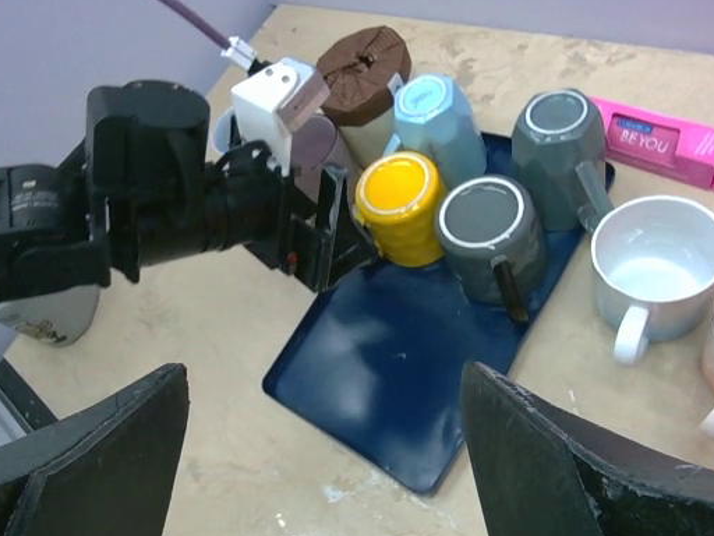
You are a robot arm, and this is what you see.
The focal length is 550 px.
From the camera's view, to which side is the gripper displaced from the dark grey mug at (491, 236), right or left?
Answer:
left
If you covered the half of the photo that does show the dark grey mug, which half would stay visible, right or left?
Answer:
left
